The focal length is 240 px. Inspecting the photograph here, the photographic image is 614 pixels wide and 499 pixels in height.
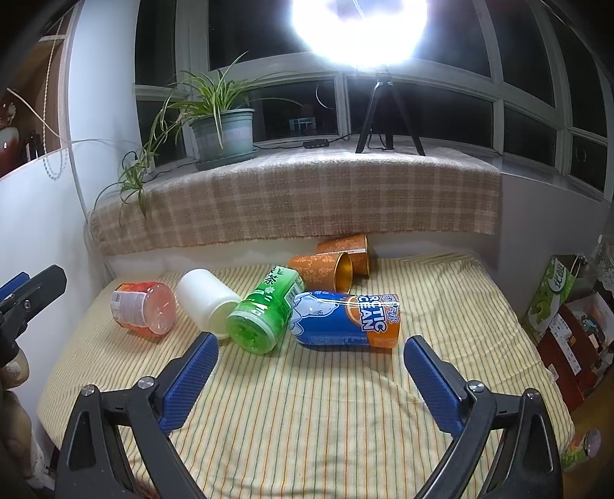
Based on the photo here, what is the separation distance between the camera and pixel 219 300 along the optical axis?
0.278 meters

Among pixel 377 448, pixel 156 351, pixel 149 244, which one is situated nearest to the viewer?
pixel 377 448

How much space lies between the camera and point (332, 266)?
1.055 feet

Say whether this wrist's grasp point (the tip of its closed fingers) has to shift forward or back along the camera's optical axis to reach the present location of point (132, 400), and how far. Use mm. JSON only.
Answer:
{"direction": "back", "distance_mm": 76}

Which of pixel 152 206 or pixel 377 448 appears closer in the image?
pixel 377 448

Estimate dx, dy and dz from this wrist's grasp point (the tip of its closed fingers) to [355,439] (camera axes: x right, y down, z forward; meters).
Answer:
(0.045, 0.131, 0.051)

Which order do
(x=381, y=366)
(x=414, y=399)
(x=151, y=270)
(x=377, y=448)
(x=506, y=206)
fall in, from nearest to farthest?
(x=377, y=448) < (x=414, y=399) < (x=381, y=366) < (x=506, y=206) < (x=151, y=270)

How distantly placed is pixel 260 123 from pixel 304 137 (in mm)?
239

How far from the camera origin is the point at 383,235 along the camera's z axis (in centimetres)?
41.0

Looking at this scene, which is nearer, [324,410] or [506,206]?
[324,410]

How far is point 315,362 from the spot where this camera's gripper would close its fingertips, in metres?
0.158

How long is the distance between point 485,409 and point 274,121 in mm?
1243

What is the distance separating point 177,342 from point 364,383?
0.878 feet

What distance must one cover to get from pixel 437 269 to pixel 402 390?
24.5cm

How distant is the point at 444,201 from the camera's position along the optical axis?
0.358 m

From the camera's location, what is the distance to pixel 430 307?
0.312m

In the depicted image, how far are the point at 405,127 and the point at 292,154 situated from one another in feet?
2.765

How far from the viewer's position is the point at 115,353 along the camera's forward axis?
274 millimetres

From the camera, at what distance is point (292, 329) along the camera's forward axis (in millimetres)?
263

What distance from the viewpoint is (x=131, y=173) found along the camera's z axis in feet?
1.074

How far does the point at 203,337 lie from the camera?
0.102 m

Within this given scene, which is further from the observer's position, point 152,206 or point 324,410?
point 152,206

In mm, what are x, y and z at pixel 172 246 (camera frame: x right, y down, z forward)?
(-288, -41, 438)

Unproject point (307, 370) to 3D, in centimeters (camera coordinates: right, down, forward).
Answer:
(-0.2, 12.3, 25.7)

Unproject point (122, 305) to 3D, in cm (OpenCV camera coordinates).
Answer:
(-28.8, 6.1, 27.8)

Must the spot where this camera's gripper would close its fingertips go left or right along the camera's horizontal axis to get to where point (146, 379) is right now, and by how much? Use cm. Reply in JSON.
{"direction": "left", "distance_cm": 6.2}

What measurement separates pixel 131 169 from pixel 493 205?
69.0 centimetres
